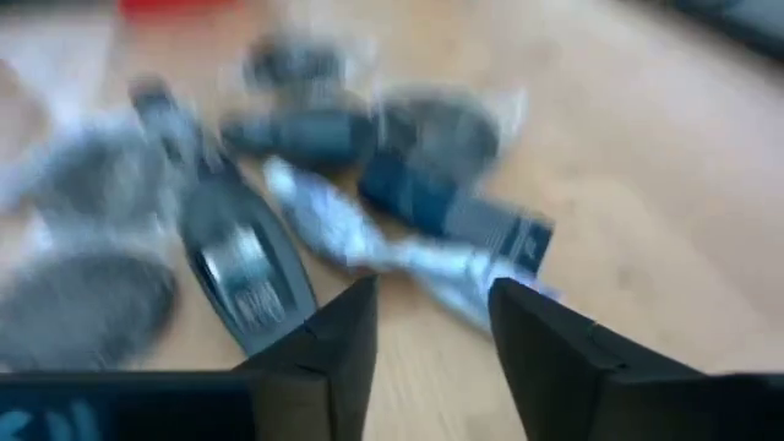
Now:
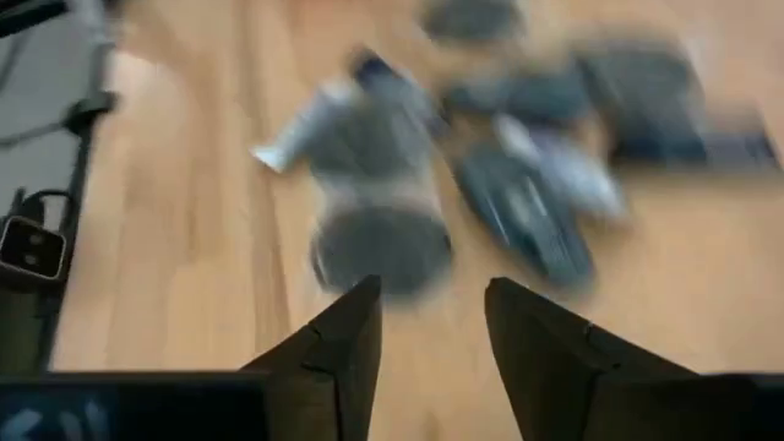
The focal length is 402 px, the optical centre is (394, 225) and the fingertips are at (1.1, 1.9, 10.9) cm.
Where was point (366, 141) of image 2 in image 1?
[116, 178]
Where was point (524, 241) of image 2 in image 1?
[235, 289]
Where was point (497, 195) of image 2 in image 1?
[218, 232]
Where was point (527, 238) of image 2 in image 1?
[239, 284]
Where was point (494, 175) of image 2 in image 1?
[221, 211]
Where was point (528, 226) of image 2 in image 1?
[245, 270]
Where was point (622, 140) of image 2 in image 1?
[389, 182]
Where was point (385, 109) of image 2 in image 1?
[150, 144]
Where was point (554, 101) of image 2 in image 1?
[329, 142]
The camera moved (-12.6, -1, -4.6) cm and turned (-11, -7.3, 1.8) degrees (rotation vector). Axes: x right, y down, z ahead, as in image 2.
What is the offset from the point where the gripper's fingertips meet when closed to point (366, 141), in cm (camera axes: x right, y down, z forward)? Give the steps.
Same point in image 1: (116, 178)
Lens distortion: small
With the camera's turn undone = (116, 178) rotated by (11, 7.3, -1.8) degrees = (175, 112)
Disparity in x = 175 - 366 = -191 px
Pixels from centre = 175 - 394 = -219 px
Depth = (focal length × move right - pixels from centre × move ahead) / disparity = (402 × (-12.6) - (-219) × (-4.6)) / (-191) = (-5065.2 - 1007.4) / (-191) = -6072.6 / (-191) = 31.8 cm
Right of the camera = (x - centre x) × depth / focal length = (366 - 394) × 31.8 / 402 = -2.2 cm
Down from the camera = (y - centre y) × depth / focal length = (141 - 225) × 31.8 / 402 = -6.6 cm
From the fingertips = (right, down, depth) - fingertips = (-2.2, -6.6, 31.8) - (1.1, 1.9, 10.9) = (-3.3, -8.5, 20.9) cm
Between the fingers? no
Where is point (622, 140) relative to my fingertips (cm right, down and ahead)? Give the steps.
Same point in image 1: (389, 182)
Lens distortion: small
With the camera's turn undone = (389, 182) rotated by (11, 7.3, -1.8) degrees = (439, 100)
Disparity in x = 439 - 622 = -183 px
Pixels from centre = 439 - 394 = 45 px
Depth = (focal length × move right - pixels from centre × move ahead) / disparity = (402 × (-12.6) - 45 × (-4.6)) / (-183) = (-5065.2 - (-207)) / (-183) = -4858.2 / (-183) = 26.5 cm
Right of the camera ≈ 15.2 cm
Down from the camera ≈ -5.7 cm
From the fingertips = (right, down, depth) - fingertips = (15.2, -5.7, 26.5) - (1.1, 1.9, 10.9) = (14.1, -7.6, 15.6) cm
Between the fingers? no
